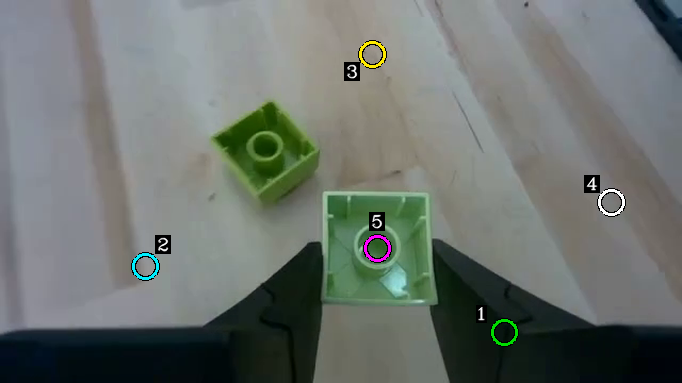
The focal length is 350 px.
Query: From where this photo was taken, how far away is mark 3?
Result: 188 mm
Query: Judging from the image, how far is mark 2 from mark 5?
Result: 99 mm
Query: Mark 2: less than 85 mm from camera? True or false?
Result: False
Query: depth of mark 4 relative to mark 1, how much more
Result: 113 mm
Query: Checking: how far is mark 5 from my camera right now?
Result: 103 mm
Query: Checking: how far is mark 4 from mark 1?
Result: 157 mm
